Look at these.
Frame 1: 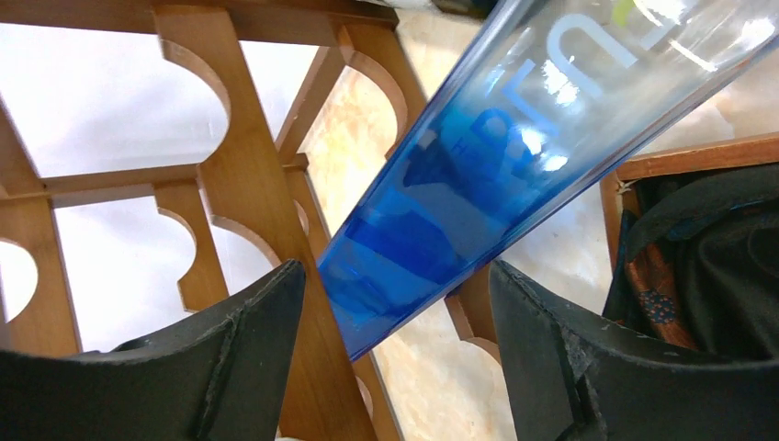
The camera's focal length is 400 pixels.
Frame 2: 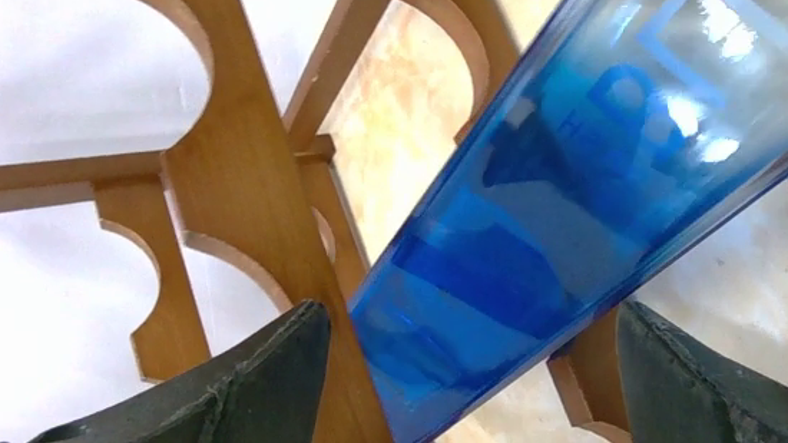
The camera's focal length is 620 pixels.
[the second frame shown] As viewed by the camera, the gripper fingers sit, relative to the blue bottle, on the left.
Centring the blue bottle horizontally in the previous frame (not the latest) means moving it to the left.
